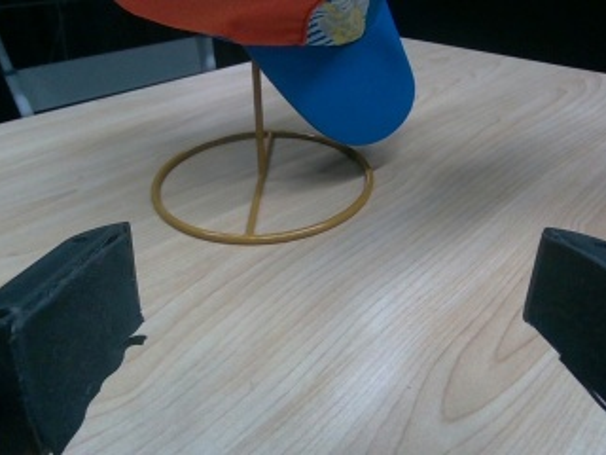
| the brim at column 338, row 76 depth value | 25.5 centimetres |
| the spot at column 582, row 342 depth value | 7.9 centimetres |
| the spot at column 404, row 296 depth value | 20.7 centimetres |
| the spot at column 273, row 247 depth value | 24.1 centimetres |
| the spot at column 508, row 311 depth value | 19.8 centimetres |
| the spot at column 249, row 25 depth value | 21.9 centimetres |
